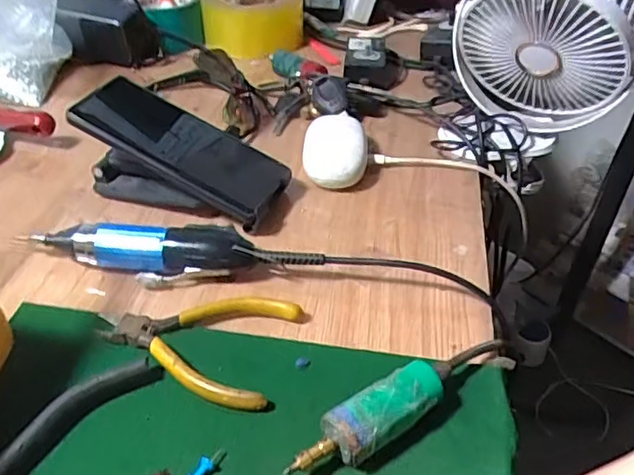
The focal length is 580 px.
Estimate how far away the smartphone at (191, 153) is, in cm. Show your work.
Edge pixels: (90, 92), (272, 203)
True size across the line of sight ≈ 17.1 cm
Size in the image = √((272 − 90)² + (203 − 92)²) = 213 px
Depth = focal length × true size / size in the image = 580 × 17.1 / 213 = 46.6 cm
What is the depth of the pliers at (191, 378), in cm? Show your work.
Edge pixels: (99, 334), (305, 316)
True size across the line of sight ≈ 12.7 cm
Size in the image = √((305 − 99)² + (334 − 316)²) = 207 px
Depth = focal length × true size / size in the image = 580 × 12.7 / 207 = 35.6 cm
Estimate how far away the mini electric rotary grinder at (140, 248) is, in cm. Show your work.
Edge pixels: (25, 239), (253, 243)
True size across the line of sight ≈ 16.1 cm
Size in the image = √((253 − 25)² + (243 − 239)²) = 228 px
Depth = focal length × true size / size in the image = 580 × 16.1 / 228 = 41.0 cm
